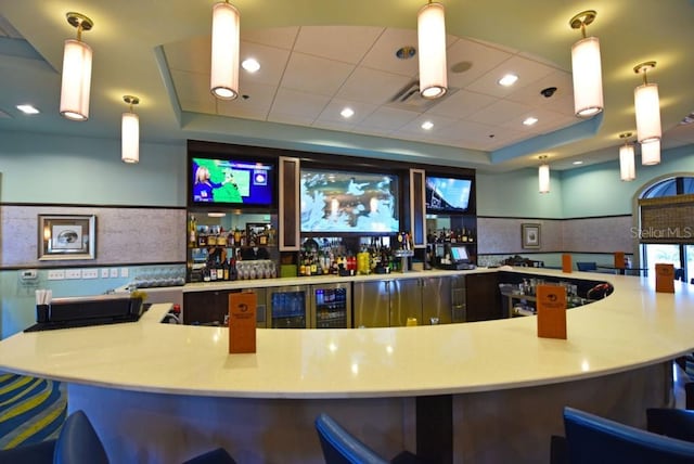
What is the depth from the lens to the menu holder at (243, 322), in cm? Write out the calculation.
Edge pixels: (242, 291), (242, 354)
True size across the line of sight: about 27.1 cm
Apparent size = 354 - 291 = 63 px
Focal length: about 310 px
Distance = focal length * true size / apparent size = 310 * 27.1 / 63 = 133.3 cm
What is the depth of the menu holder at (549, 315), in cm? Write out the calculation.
Edge pixels: (551, 283), (550, 338)
True size across the line of sight: about 26.8 cm
Apparent size = sqrt((551 - 550)^2 + (338 - 283)^2) = 55 px
Distance = focal length * true size / apparent size = 310 * 26.8 / 55 = 151.1 cm
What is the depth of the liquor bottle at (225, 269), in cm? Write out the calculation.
Edge pixels: (226, 259), (227, 280)
True size across the line of sight: about 27.2 cm
Apparent size = sqrt((227 - 226)^2 + (280 - 259)^2) = 21 px
Distance = focal length * true size / apparent size = 310 * 27.2 / 21 = 401.5 cm
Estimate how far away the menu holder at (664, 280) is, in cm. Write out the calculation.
Edge pixels: (664, 263), (664, 293)
True size across the line of sight: about 25.4 cm
Apparent size = 293 - 263 = 30 px
Distance = focal length * true size / apparent size = 310 * 25.4 / 30 = 262.5 cm
